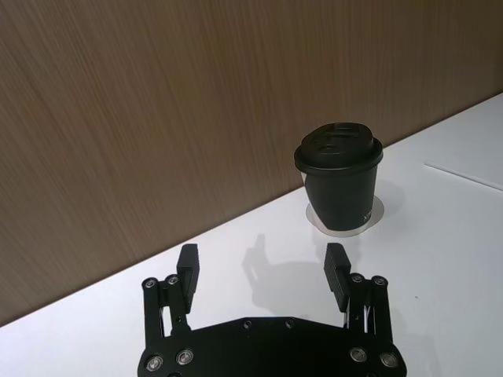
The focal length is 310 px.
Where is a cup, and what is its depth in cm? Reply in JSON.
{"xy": [339, 177], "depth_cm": 29.3}
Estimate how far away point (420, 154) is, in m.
0.47
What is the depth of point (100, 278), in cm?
37.7
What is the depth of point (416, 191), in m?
0.39
